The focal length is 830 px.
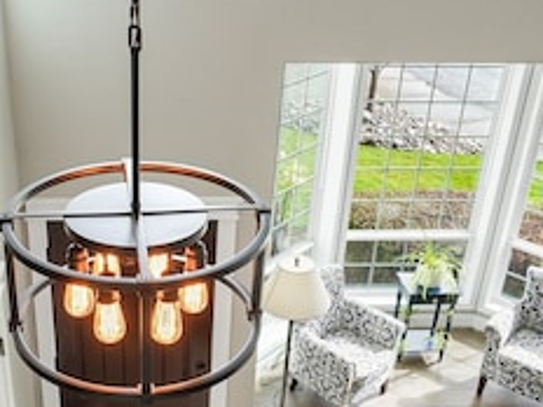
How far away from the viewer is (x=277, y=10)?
11.9 feet

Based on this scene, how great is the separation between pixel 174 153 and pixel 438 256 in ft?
10.3

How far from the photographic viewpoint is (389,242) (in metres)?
6.30

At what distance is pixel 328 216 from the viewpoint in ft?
19.7

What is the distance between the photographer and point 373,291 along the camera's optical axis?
21.1 ft

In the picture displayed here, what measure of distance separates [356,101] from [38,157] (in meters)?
2.57

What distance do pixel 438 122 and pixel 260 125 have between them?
251 cm

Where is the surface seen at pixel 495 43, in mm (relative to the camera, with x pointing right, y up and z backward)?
(941, 686, -3793)

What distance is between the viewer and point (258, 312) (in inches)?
78.0

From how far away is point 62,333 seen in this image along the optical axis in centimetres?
422

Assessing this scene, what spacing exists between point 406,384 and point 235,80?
10.1 feet

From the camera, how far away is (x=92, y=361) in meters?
4.31

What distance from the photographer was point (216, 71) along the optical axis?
3691mm

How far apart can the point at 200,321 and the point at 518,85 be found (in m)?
2.94

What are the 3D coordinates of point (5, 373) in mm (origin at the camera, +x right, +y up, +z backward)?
(-1167, -746, -3471)

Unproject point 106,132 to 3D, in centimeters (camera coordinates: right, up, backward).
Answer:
(-76, 33, -374)

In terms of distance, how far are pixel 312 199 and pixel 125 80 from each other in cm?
255

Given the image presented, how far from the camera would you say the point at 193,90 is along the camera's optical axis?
370cm

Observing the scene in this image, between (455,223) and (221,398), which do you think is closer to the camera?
(221,398)
